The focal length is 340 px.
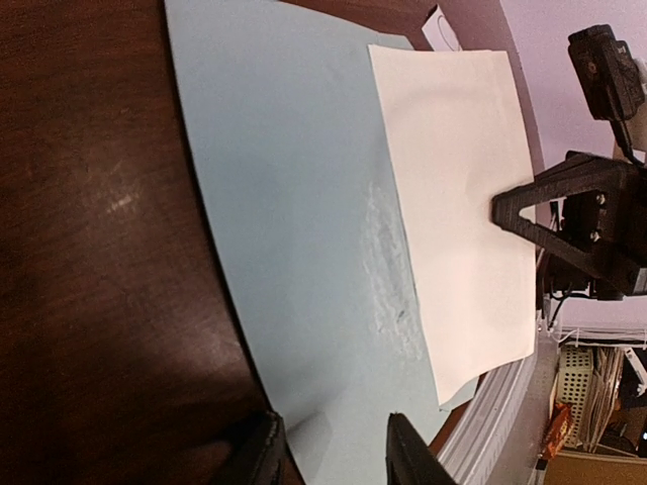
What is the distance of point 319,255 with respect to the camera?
11.1cm

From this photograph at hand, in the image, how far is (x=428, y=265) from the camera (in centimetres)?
15.9

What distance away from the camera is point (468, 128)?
0.16 meters

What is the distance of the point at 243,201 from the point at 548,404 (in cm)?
75.7

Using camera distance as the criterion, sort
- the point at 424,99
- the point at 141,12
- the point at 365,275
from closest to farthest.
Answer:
the point at 141,12
the point at 365,275
the point at 424,99

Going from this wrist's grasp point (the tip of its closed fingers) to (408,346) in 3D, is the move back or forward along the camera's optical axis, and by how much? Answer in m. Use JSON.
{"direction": "forward", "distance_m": 0.056}

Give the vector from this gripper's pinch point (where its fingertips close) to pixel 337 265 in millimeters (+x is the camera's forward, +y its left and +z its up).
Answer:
(24, 0, 49)

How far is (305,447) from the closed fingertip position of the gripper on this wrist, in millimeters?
20

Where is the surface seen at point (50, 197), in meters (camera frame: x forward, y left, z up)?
(0.054, 0.060, 0.012)

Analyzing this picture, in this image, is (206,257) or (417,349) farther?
(417,349)

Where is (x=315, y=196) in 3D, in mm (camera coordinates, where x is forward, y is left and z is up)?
(111, 5, 18)

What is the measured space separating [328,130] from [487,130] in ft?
0.31

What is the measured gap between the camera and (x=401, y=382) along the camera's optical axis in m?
0.14

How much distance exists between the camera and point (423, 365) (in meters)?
0.16

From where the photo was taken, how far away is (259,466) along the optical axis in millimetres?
64

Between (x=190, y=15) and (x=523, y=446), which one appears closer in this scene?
(x=190, y=15)

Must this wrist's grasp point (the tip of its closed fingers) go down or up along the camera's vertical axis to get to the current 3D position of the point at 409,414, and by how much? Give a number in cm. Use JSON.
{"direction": "down", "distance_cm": 2.6}

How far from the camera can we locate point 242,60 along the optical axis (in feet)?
0.29

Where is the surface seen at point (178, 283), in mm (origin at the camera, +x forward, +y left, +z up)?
(77, 38, -7)

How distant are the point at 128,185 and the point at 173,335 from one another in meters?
0.04

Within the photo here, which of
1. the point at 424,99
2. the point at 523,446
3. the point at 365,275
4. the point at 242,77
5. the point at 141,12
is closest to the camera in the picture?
the point at 141,12

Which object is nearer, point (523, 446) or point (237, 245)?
point (237, 245)

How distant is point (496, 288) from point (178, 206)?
0.17 meters

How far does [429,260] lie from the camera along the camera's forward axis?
160 mm

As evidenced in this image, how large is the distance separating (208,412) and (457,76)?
0.579 feet

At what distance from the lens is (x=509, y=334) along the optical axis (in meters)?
0.19

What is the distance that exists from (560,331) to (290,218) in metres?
0.77
